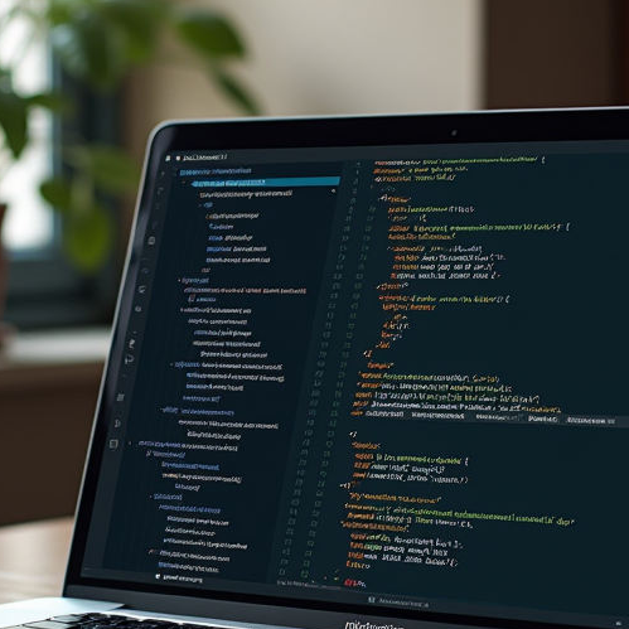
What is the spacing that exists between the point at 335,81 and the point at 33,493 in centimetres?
89

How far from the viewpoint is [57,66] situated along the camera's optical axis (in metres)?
3.49

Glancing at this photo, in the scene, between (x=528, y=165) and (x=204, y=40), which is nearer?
(x=528, y=165)

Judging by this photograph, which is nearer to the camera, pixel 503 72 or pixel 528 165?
pixel 528 165

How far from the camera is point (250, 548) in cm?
103

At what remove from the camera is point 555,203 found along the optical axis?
3.31 feet

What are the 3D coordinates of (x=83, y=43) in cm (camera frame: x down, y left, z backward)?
(-42, 36, -292)

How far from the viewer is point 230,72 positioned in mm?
3423

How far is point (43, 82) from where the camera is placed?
3471mm

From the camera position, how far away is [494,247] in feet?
3.35

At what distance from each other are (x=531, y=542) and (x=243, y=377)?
204 mm

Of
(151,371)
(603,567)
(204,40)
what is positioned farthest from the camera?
(204,40)

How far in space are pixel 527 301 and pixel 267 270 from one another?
0.54ft

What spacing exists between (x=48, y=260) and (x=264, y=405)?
2.46 metres

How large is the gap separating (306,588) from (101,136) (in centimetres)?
262

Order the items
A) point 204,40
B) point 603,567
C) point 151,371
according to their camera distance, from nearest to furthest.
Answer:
point 603,567
point 151,371
point 204,40

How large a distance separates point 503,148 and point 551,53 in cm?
231

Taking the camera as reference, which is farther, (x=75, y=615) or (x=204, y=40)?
(x=204, y=40)

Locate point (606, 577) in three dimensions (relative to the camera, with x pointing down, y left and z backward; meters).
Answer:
(0.13, -0.14, -0.93)

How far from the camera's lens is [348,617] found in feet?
3.24

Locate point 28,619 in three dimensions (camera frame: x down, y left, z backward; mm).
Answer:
(169, 159, -1045)

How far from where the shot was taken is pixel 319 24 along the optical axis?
331cm

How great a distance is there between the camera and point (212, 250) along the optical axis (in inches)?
43.8
